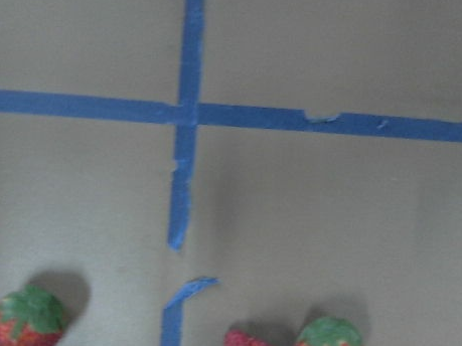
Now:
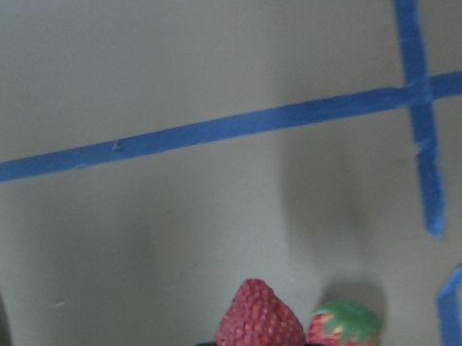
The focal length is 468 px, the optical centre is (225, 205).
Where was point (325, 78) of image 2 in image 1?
[106, 77]
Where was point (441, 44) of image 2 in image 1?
[215, 78]
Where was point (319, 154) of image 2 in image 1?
[85, 147]
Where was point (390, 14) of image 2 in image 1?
[177, 36]
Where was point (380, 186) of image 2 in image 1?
[135, 192]
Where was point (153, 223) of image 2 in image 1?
out of view
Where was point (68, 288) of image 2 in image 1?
out of view
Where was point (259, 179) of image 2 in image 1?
[20, 156]
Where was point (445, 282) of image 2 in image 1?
[174, 294]
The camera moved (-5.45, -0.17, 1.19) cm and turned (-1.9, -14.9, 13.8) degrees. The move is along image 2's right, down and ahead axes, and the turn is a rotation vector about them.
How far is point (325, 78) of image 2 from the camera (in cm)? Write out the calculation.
Match in image 1: (106, 77)
Lens distortion: small
Without the rotation = (106, 77) rotated by (1.9, 14.9, -13.8) degrees = (201, 82)
Disparity in x = 201 - 325 = -124 px
Pixels from centre = 201 - 225 = -24 px
Depth = (focal length * move right - pixels from centre * move ahead) / disparity = (468 * (-5.45) - (-24) * 1.19) / (-124) = (-2550.6 - (-28.56)) / (-124) = -2522.04 / (-124) = 20.3 cm
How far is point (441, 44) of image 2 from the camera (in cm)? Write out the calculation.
Match in image 1: (215, 78)
Lens distortion: small
Without the rotation = (215, 78) rotated by (1.9, 14.9, -13.8) degrees = (305, 50)
Disparity in x = 305 - 441 = -136 px
Pixels from centre = 305 - 225 = 80 px
Depth = (focal length * move right - pixels from centre * move ahead) / disparity = (468 * (-5.45) - 80 * 1.19) / (-136) = (-2550.6 - 95.2) / (-136) = -2645.8 / (-136) = 19.5 cm
